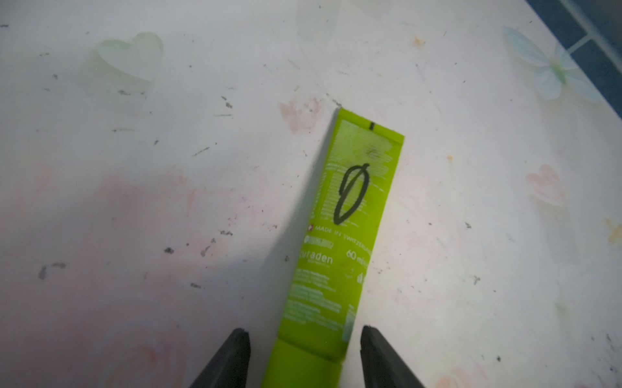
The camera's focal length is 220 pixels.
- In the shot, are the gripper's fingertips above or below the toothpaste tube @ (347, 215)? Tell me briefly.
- The gripper's fingertips appear below the toothpaste tube @ (347, 215) in the shot.
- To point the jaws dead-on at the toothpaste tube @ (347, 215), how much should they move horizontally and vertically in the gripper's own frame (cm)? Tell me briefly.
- Move 2.2 cm to the right and 3.2 cm up.
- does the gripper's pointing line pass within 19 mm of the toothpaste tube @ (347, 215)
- no
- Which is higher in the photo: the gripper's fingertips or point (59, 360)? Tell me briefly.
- The gripper's fingertips are higher in the photo.
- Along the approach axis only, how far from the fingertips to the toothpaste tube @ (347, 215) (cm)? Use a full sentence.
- Moving straight along its axis, the tool tip reaches the level of the toothpaste tube @ (347, 215) after 3.6 cm.
